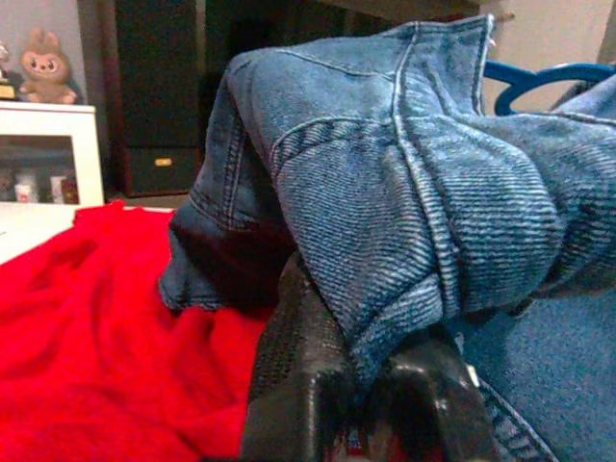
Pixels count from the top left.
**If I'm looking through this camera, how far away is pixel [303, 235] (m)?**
0.076m

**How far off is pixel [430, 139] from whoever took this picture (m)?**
0.080m

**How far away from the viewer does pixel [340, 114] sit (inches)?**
3.9in

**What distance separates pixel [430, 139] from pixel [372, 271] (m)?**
0.034m

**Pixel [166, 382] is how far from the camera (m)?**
0.238m

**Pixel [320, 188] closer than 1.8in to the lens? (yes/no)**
no

